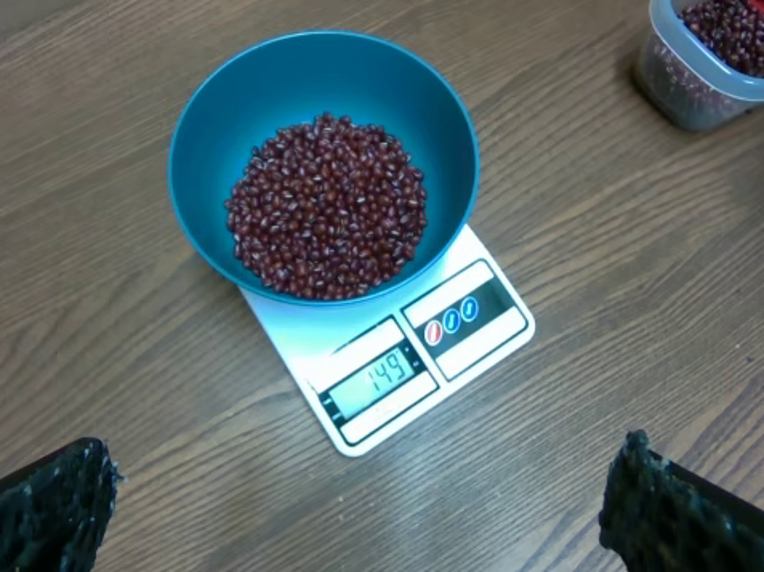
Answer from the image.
the white scale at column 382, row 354 forward offset from the gripper tips along the approach axis (cm) = 20.8
EE-frame vertical error the blue bowl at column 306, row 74 (cm; positive means up) = 4.7
the blue bowl L/R of the fingertips = left
remaining stroke from the jaw tips to the blue bowl (cm) = 28.2
hand lateral shift for the white scale (cm; count right as positive) = 0.9
